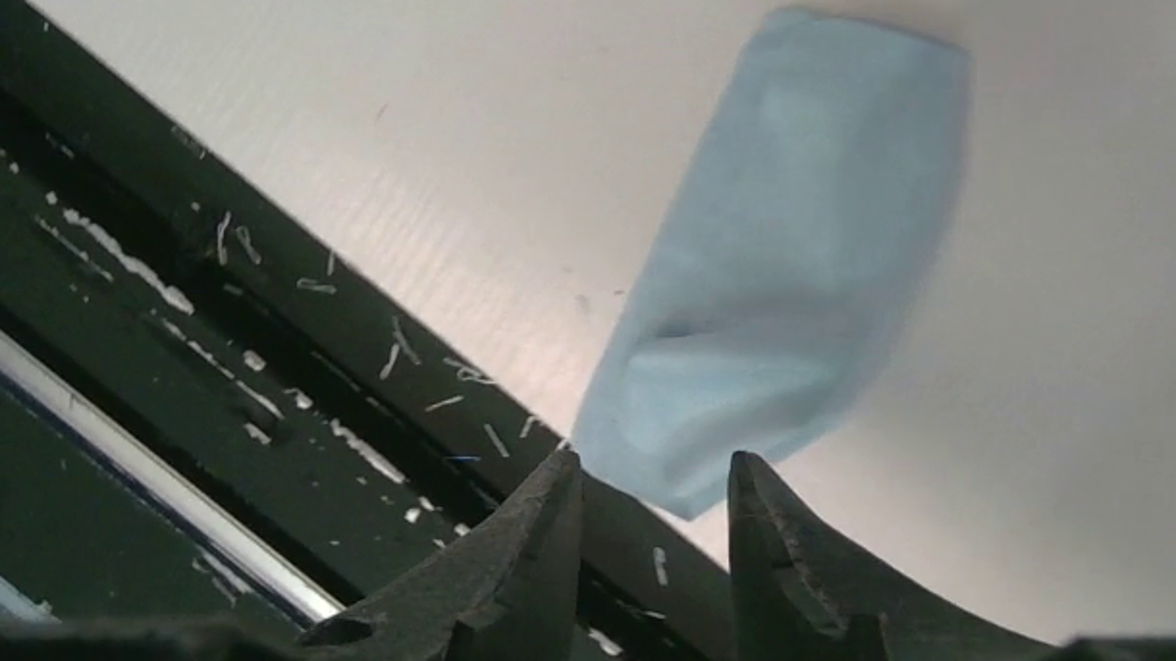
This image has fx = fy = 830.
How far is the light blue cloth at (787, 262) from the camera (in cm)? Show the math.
Physical size ≈ 13.9 cm
Edge pixels: (672, 511), (894, 32)
Apparent size = √((894 − 672)² + (511 − 32)²) = 528 px
Depth = focal length × physical size ÷ apparent size = 830 × 13.9 ÷ 528 = 21.9 cm
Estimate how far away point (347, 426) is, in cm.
24.4
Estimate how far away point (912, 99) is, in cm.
20.5
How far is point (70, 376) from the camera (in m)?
0.25
